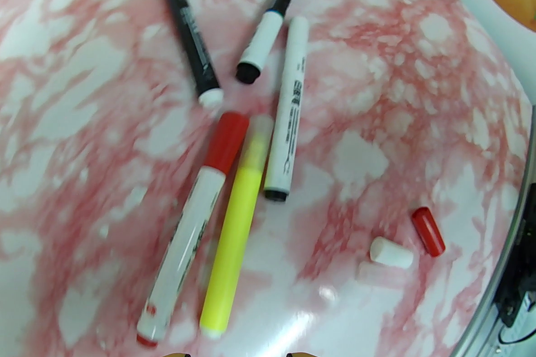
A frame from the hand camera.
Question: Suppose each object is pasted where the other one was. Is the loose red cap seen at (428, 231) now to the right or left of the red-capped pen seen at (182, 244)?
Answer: Left

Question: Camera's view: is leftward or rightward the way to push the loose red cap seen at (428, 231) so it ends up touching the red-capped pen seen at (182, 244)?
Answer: Leftward

